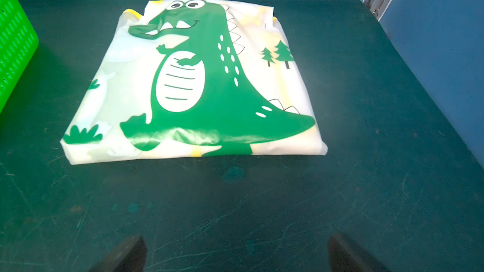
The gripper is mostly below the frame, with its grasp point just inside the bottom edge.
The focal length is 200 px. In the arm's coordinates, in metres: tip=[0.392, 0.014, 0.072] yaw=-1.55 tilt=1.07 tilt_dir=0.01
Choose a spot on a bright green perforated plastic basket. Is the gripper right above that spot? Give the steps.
Bright green perforated plastic basket: at (1, 55)
Where the gripper would land: (229, 265)
Offset right in the image ≈ -0.251 m
Offset up in the image ≈ 0.176 m
Image right, in the arm's axes = (cos(yaw), sin(yaw)) = (cos(-1.55), sin(-1.55)) = (0.021, -1.000)
Image up, in the arm's axes = (-sin(yaw), cos(yaw)) = (1.000, 0.021)
Move = offset right × image right + offset up × image up = -0.251 × (0.021, -1.000) + 0.176 × (1.000, 0.021) = (0.171, 0.255) m
Goal = tip + move = (0.392, 0.014) + (0.171, 0.255) = (0.563, 0.269) m
Length of the move = √(0.171² + 0.255²) = 0.307 m
Lined up (within 0.02 m)? 0.307 ≥ 0.02, so no
